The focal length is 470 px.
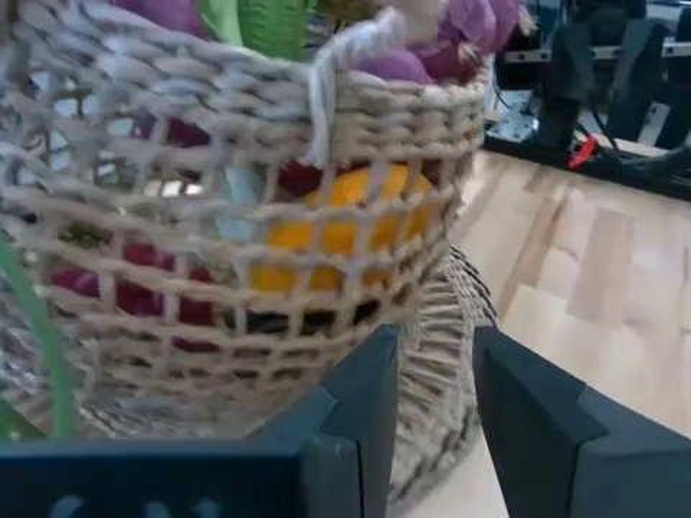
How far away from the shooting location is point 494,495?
0.849 ft

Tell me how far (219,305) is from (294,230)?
0.147 feet

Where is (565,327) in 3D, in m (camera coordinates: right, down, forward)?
(0.188, 0.059, 0.380)

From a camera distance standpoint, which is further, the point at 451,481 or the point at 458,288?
the point at 458,288

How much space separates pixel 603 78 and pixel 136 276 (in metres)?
0.419

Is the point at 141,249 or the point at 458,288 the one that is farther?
the point at 458,288

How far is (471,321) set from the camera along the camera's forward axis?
37.2 centimetres

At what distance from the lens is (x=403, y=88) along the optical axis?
186 millimetres

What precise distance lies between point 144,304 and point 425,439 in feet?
0.591

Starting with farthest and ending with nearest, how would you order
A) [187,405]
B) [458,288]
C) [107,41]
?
[458,288]
[187,405]
[107,41]

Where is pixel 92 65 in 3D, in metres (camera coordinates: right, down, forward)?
(-0.089, -0.069, 0.175)

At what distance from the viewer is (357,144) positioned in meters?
0.187

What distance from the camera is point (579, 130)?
0.598 meters

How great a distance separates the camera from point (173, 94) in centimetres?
17.4

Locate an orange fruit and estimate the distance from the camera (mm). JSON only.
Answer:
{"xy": [349, 229], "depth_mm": 198}

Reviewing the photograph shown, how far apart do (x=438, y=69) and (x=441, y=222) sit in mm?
76

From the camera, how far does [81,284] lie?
19.9 centimetres

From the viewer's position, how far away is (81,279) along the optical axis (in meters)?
0.199
